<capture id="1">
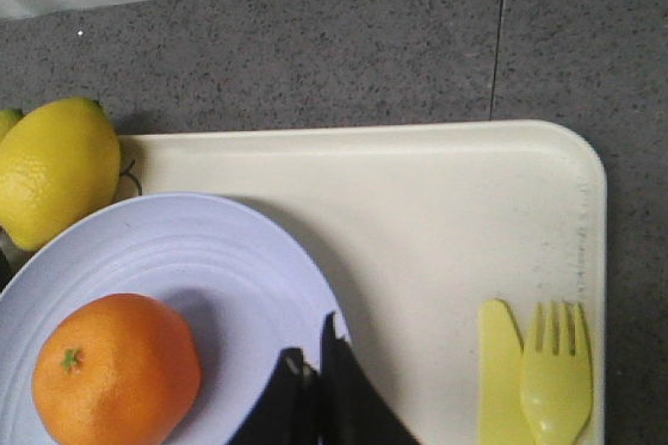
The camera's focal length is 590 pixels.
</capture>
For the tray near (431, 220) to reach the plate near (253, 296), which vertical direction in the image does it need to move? down
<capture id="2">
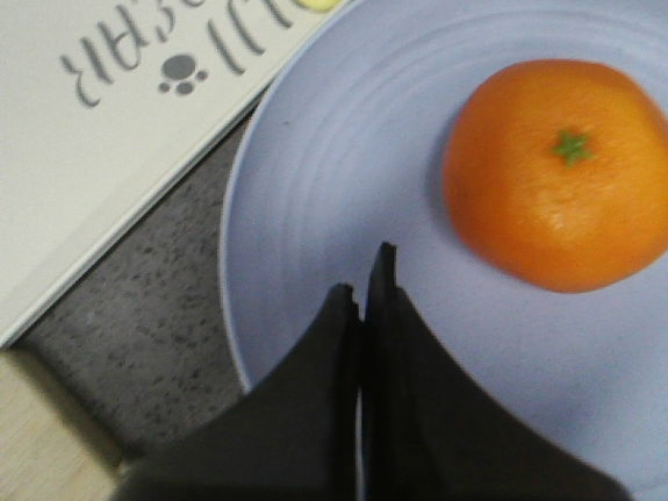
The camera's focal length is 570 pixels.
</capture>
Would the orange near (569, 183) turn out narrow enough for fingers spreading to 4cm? no
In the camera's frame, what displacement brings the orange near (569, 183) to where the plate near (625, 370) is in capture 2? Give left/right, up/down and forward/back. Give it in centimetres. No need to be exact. 3 right; 6 down; 4 forward
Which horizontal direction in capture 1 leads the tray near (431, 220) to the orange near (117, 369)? left
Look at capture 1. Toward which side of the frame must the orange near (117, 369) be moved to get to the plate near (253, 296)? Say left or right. right
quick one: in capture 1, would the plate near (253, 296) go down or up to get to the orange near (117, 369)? down
